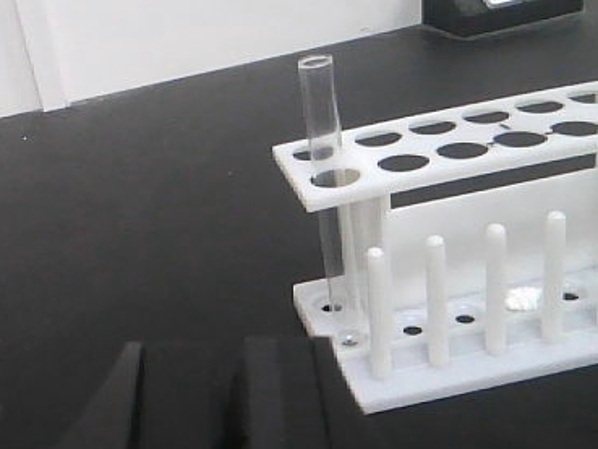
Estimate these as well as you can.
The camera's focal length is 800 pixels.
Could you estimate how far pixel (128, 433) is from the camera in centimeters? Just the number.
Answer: 9.1
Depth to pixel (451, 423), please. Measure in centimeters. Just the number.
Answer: 35.3
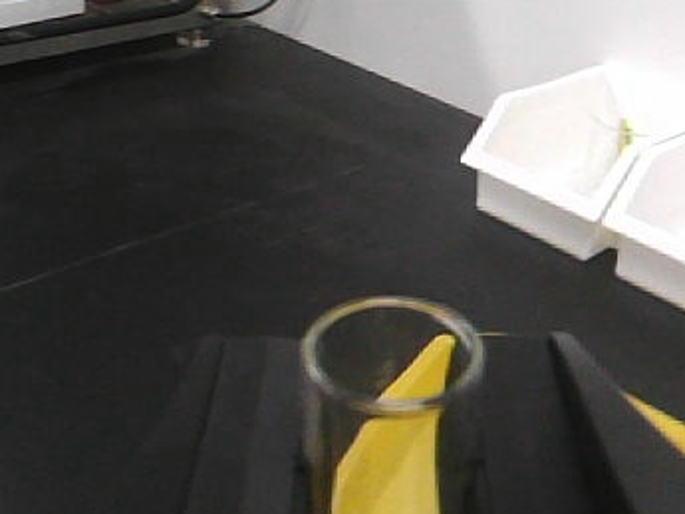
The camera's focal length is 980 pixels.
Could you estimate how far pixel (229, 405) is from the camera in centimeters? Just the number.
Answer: 10.8
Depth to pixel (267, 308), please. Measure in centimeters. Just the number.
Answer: 79.3
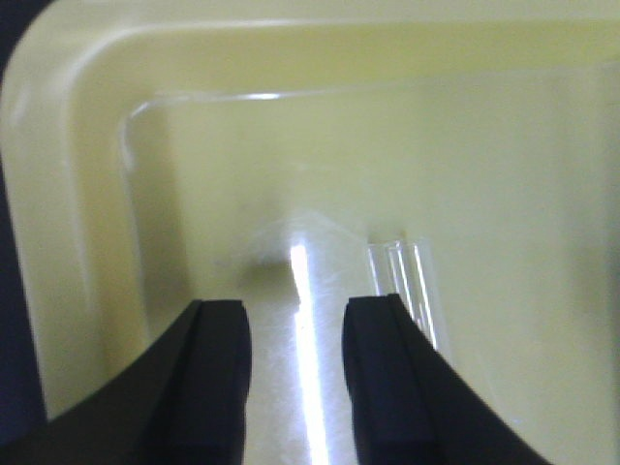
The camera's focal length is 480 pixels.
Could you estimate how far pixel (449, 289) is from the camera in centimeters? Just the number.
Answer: 19.9
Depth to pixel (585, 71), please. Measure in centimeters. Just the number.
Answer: 22.0
